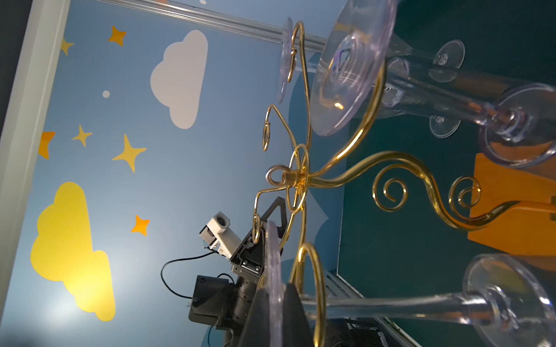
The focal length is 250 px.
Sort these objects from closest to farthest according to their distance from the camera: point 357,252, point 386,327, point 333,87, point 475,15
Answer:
point 333,87, point 475,15, point 386,327, point 357,252

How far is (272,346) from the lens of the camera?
0.07 metres

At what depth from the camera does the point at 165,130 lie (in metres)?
0.79

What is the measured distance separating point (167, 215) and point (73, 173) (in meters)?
0.30

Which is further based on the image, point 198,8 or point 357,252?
point 198,8

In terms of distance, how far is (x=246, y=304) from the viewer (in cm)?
45.2

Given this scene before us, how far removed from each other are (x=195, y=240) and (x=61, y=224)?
383mm

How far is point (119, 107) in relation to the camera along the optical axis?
0.76 metres

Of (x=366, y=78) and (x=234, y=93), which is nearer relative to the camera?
(x=366, y=78)

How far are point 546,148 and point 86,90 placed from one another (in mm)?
978

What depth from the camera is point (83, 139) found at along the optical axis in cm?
74.4

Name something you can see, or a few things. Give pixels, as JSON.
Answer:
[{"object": "gold curl", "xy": [308, 248]}]

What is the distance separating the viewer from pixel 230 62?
83.5cm

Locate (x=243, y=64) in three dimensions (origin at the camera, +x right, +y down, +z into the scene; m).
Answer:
(-0.120, -0.354, 0.844)

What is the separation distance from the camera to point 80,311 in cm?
74.3

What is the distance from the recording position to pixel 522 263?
0.426 ft

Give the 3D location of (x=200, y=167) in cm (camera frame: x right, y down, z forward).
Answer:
(-25.1, -2.4, 81.3)

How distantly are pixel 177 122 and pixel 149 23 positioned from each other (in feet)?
1.04
